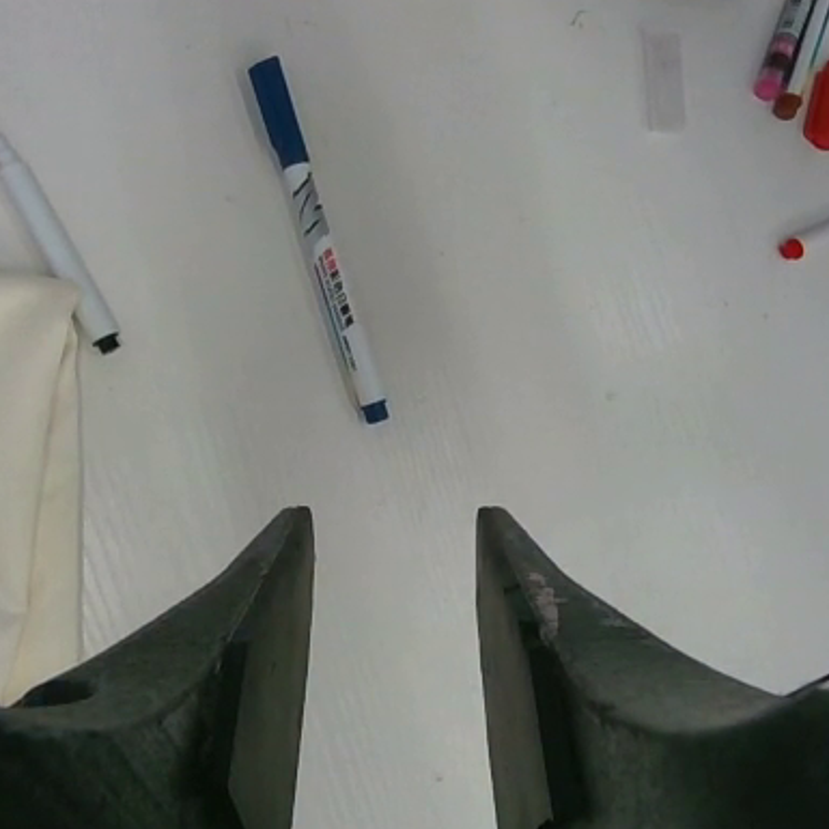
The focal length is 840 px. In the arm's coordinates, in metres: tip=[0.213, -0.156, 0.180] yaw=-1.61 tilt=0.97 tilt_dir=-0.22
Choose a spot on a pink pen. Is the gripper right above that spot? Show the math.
Pink pen: at (802, 1)
Spot straight below the gripper: (283, 497)
Offset right in the picture: about 0.227 m
Offset up in the picture: about 0.217 m
Picture right, in the arm's axes = (cos(yaw), sin(yaw)) = (cos(-1.61), sin(-1.61)) = (-0.039, -0.999)
Picture up, in the arm's axes = (-sin(yaw), cos(yaw)) = (0.999, -0.039)
Move = offset right * picture right + offset up * picture up = 0.227 * (-0.039, -0.999) + 0.217 * (0.999, -0.039) = (0.208, -0.235) m
Target = tip + move = (0.213, -0.156) + (0.208, -0.235) = (0.421, -0.391) m
Distance to move = sqrt(0.208^2 + (-0.235)^2) = 0.314 m
Lined up (within 0.02 m)? 0.314 >= 0.02, so no
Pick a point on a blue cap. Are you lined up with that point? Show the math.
Blue cap: at (270, 82)
Spot straight below the gripper: (283, 497)
Offset right in the picture: about -0.008 m
Offset up in the picture: about 0.151 m
Picture right, in the arm's axes = (cos(yaw), sin(yaw)) = (cos(-1.61), sin(-1.61)) = (-0.039, -0.999)
Picture up, in the arm's axes = (-sin(yaw), cos(yaw)) = (0.999, -0.039)
Move = offset right * picture right + offset up * picture up = -0.008 * (-0.039, -0.999) + 0.151 * (0.999, -0.039) = (0.151, 0.002) m
Target = tip + move = (0.213, -0.156) + (0.151, 0.002) = (0.364, -0.154) m
Distance to move = sqrt(0.151^2 + 0.002^2) = 0.151 m
Lined up (within 0.02 m)? 0.151 >= 0.02, so no
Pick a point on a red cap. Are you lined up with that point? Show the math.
Red cap: at (825, 119)
Spot straight below the gripper: (283, 497)
Offset right in the picture: about 0.238 m
Offset up in the picture: about 0.164 m
Picture right, in the arm's axes = (cos(yaw), sin(yaw)) = (cos(-1.61), sin(-1.61)) = (-0.039, -0.999)
Picture up, in the arm's axes = (-sin(yaw), cos(yaw)) = (0.999, -0.039)
Move = offset right * picture right + offset up * picture up = 0.238 * (-0.039, -0.999) + 0.164 * (0.999, -0.039) = (0.155, -0.244) m
Target = tip + move = (0.213, -0.156) + (0.155, -0.244) = (0.368, -0.400) m
Distance to move = sqrt(0.155^2 + (-0.244)^2) = 0.289 m
Lined up (within 0.02 m)? 0.289 >= 0.02, so no
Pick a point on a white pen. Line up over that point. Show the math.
White pen: at (44, 227)
Spot straight below the gripper: (283, 497)
Offset right in the picture: about -0.084 m
Offset up in the picture: about 0.094 m
Picture right, in the arm's axes = (cos(yaw), sin(yaw)) = (cos(-1.61), sin(-1.61)) = (-0.039, -0.999)
Picture up, in the arm's axes = (-sin(yaw), cos(yaw)) = (0.999, -0.039)
Move = offset right * picture right + offset up * picture up = -0.084 * (-0.039, -0.999) + 0.094 * (0.999, -0.039) = (0.097, 0.080) m
Target = tip + move = (0.213, -0.156) + (0.097, 0.080) = (0.310, -0.076) m
Distance to move = sqrt(0.097^2 + 0.080^2) = 0.126 m
Lined up before the move (within 0.02 m)? 0.126 >= 0.02, so no
